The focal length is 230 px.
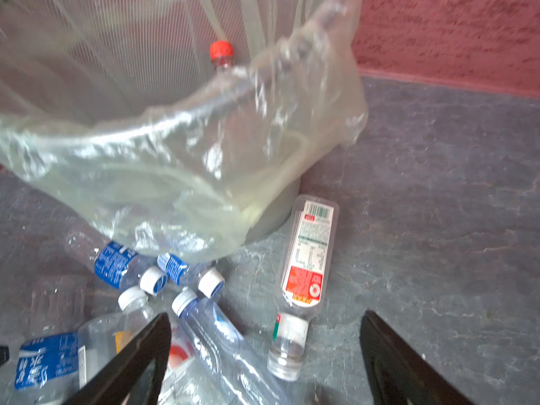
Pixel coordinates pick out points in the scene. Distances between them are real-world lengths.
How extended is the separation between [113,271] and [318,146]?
311 millimetres

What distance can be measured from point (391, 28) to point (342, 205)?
1.021ft

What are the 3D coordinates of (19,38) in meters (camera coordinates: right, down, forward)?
(-0.203, -0.125, 0.174)

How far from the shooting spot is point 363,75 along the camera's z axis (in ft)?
1.54

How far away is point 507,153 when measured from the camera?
14.79 inches

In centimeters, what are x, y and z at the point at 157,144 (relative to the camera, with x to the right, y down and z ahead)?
(-4.8, -2.3, 9.5)

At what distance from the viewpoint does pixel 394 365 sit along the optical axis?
0.07 meters

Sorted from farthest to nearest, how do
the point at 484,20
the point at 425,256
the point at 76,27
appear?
the point at 484,20 → the point at 425,256 → the point at 76,27

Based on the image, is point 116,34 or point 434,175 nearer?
point 116,34

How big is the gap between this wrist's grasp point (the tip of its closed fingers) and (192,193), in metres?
0.07

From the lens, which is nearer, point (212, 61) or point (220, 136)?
point (220, 136)

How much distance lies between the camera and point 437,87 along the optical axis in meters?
0.44

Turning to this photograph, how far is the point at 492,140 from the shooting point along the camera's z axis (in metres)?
0.39

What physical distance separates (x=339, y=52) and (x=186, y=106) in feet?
0.26

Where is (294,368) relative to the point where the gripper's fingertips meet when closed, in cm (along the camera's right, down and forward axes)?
(3.2, 13.1, 17.3)

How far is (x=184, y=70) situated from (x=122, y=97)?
3.48 inches

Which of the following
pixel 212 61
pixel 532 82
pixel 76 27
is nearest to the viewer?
pixel 76 27

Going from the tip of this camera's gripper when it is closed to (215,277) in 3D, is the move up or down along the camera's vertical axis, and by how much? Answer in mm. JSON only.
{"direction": "down", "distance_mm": 45}

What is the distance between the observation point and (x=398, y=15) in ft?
1.26

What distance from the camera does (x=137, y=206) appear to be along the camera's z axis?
0.429 ft

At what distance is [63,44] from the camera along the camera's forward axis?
0.678 ft

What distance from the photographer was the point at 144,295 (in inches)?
12.30

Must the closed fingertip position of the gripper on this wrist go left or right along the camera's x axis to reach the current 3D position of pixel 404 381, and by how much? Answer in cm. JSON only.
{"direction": "right", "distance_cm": 4.3}

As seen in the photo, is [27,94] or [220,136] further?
[27,94]

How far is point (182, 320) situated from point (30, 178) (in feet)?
0.79

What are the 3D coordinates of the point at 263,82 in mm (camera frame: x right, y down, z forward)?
(-3, -50, 99)

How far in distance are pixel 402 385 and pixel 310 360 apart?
0.880ft
